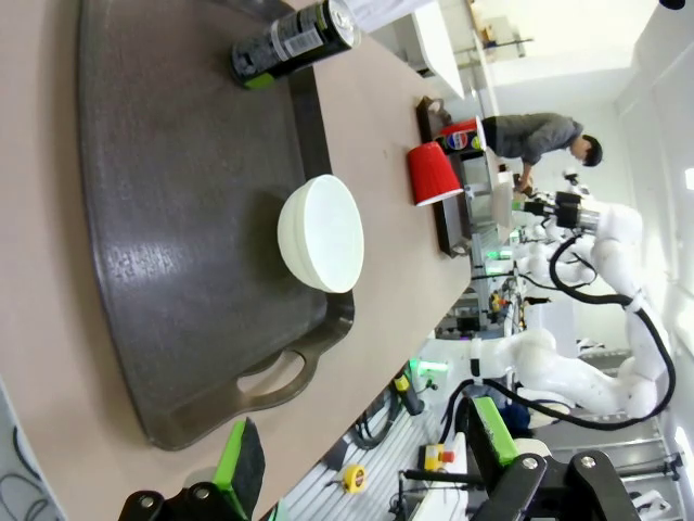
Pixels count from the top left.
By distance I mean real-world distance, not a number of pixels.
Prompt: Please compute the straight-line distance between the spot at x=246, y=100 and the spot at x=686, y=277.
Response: 440.0cm

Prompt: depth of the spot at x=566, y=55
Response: 320.3cm

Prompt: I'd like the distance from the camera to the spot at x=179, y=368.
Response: 26.1cm

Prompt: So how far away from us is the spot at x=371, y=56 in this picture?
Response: 65.6cm

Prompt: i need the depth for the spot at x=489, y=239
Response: 279.8cm

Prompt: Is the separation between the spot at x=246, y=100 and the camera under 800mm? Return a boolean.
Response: true

